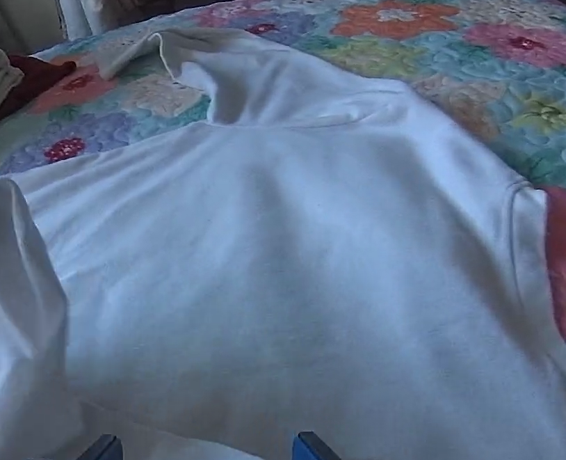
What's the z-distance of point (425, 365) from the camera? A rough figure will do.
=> Around 0.24 m.
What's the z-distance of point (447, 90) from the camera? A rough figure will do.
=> Around 0.43 m.
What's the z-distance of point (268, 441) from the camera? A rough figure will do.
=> Around 0.22 m.
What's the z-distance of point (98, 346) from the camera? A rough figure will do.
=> Around 0.28 m.
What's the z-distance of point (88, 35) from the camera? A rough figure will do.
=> Around 1.12 m.
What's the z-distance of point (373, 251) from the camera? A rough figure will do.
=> Around 0.29 m.
